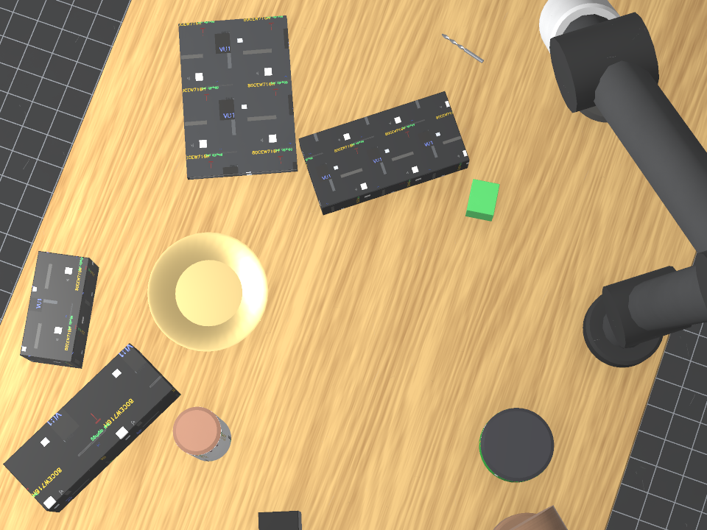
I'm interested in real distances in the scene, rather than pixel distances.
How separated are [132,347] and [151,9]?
437 mm

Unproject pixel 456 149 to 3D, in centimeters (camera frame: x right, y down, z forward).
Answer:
(12.3, -13.7, 185.0)

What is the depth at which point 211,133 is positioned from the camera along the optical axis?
1.888 metres

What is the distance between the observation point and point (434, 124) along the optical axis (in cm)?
185.6

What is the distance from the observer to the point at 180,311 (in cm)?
185.8

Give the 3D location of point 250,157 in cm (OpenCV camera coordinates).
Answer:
(-12.5, -13.0, 188.3)

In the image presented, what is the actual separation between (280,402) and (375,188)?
10.92 inches

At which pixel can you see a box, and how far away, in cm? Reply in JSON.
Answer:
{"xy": [384, 152], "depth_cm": 185.1}

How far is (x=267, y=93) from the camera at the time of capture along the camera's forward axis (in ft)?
6.222

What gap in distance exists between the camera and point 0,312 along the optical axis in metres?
2.527

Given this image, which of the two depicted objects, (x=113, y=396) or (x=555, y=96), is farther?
(x=555, y=96)

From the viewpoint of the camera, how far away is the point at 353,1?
192.9 cm

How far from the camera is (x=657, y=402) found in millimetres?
2488

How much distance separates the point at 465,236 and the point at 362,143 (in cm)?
16.7

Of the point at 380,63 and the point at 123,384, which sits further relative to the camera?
the point at 380,63

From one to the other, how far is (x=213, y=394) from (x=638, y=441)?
2.935 feet

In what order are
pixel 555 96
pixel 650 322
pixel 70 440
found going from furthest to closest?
1. pixel 555 96
2. pixel 70 440
3. pixel 650 322

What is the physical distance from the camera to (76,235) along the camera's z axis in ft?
6.169
